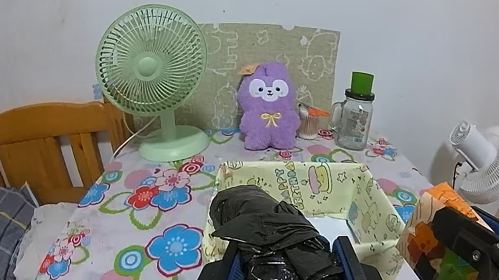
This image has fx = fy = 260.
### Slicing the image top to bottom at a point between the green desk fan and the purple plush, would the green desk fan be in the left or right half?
left

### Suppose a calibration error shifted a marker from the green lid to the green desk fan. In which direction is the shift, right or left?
left

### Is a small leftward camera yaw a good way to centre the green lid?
no

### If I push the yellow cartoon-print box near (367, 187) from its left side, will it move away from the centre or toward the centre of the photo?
away from the centre

